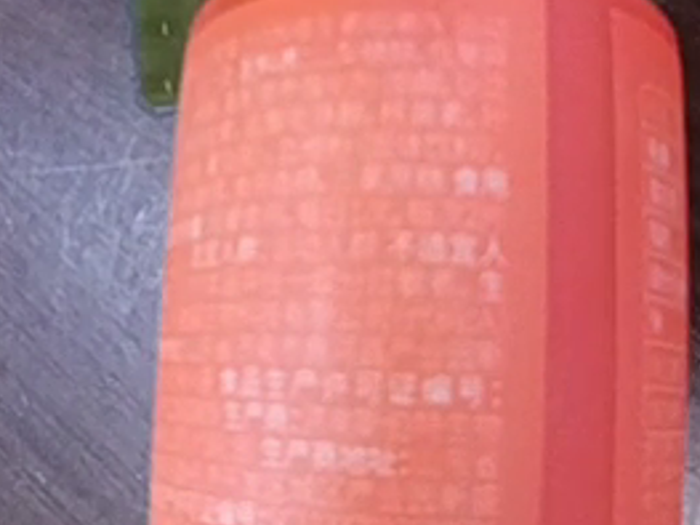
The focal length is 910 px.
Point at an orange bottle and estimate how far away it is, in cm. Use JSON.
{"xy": [424, 377], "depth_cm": 6.6}
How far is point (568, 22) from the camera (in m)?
0.074
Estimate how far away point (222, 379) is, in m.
0.071
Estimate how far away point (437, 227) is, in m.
0.068
